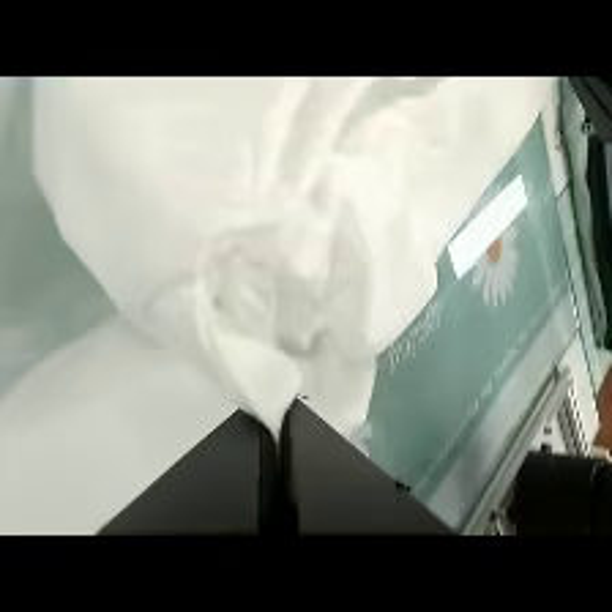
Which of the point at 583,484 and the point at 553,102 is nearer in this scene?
the point at 583,484

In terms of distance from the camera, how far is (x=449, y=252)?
1.950 ft

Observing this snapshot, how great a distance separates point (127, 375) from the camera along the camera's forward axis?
0.340 metres

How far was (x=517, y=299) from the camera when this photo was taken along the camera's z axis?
0.702 metres

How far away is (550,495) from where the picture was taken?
619 mm

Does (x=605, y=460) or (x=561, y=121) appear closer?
(x=605, y=460)

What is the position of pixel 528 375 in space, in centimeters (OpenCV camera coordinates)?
(26.6, 6.5, 71.7)

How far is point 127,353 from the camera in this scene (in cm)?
33.9

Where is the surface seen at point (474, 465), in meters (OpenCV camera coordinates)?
(0.178, 0.141, 0.618)

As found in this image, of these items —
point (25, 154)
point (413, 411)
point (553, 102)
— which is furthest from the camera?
point (553, 102)

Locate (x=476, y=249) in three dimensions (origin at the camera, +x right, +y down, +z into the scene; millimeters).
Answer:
(184, -64, 631)

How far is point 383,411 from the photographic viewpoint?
51.3 centimetres

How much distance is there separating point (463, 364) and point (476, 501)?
130 mm

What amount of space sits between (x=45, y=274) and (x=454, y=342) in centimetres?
39.9

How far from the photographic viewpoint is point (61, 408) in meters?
0.314

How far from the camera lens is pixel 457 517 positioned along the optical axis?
59.1 cm

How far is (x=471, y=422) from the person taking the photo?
2.031 ft

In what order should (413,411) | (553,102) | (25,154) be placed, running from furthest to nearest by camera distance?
(553,102) > (413,411) > (25,154)

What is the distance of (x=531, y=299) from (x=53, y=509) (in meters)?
0.576

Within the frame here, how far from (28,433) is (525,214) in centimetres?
59.0

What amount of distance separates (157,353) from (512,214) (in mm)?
475

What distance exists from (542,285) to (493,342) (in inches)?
5.72
